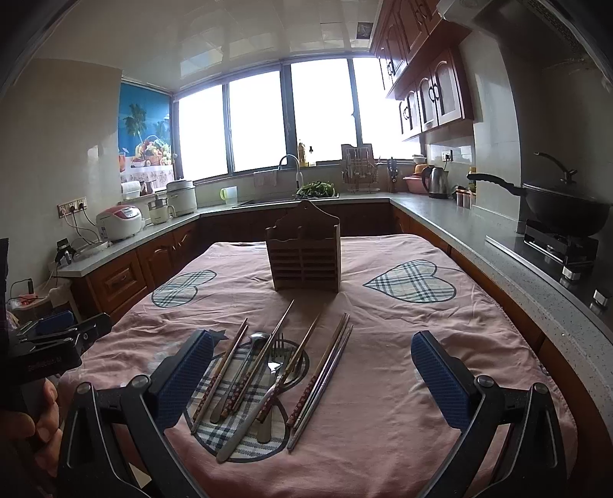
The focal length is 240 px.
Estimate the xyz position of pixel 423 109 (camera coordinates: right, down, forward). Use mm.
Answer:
(736, -1010, 1189)

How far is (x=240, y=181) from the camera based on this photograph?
2.093 meters

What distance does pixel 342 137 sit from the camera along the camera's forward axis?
6.675 feet

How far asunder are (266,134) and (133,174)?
136.7cm

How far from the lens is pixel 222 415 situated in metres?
0.220

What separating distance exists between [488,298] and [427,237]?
1.614 feet

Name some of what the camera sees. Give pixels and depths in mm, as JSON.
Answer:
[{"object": "spoon", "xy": [258, 339], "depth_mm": 352}, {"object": "wooden holder", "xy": [305, 255], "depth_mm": 472}, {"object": "fork", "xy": [277, 354], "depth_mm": 321}, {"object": "cloth", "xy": [383, 383], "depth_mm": 251}, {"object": "knife", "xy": [237, 435], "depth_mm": 195}]

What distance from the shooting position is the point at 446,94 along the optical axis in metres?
0.852

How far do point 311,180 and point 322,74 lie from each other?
1176 mm

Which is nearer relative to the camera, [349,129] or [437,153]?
[437,153]

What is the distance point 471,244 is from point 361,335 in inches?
16.93

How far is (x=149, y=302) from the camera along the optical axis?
48.0 cm

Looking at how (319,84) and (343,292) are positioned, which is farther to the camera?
(319,84)

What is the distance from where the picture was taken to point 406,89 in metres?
1.349

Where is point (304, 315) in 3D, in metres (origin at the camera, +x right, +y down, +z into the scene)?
(-0.013, 0.094, 0.411)

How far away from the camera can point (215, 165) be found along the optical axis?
2.248 metres

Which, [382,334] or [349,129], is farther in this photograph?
[349,129]

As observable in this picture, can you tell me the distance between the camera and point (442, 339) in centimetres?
28.7
